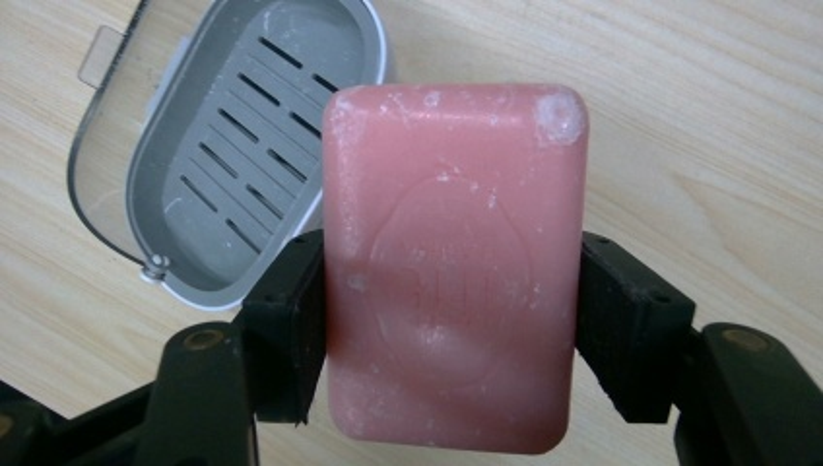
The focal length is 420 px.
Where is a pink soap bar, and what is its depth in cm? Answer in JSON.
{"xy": [455, 160], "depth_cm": 7.5}
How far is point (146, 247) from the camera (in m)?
0.163
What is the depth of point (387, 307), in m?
0.081
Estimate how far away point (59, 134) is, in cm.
20.9
